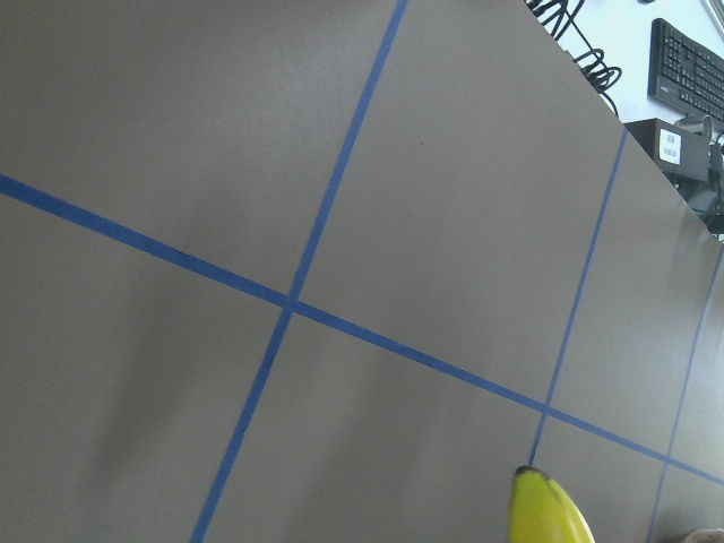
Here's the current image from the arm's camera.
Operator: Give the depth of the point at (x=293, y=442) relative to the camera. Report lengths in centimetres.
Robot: 42.6
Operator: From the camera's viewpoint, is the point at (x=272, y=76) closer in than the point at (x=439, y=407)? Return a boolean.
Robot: true
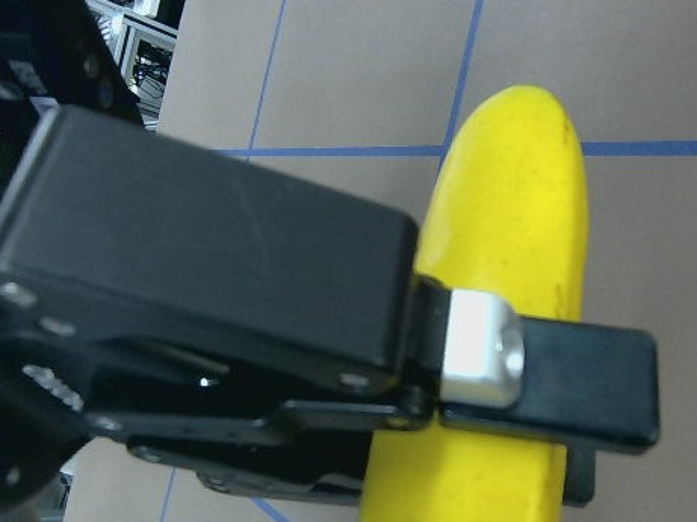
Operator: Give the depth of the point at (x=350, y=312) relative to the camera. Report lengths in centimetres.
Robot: 11.2
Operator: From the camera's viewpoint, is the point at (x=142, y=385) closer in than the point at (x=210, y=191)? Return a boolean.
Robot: false
